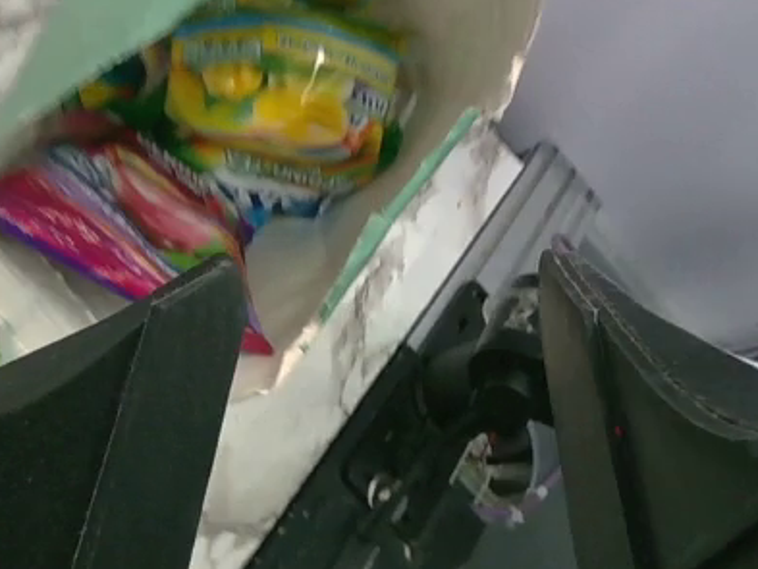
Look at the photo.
If the camera image is displayed rotated a half-turn, which side, left or right, would the magenta packet located at (120,213) be on relative to the yellow packet located at (284,87)? Format: JSON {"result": "right"}
In a pixel editor, which arrow, left or right, would you hold to drag a marker placed on the magenta packet located at (120,213) over to the yellow packet located at (284,87)? Format: JSON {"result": "right"}
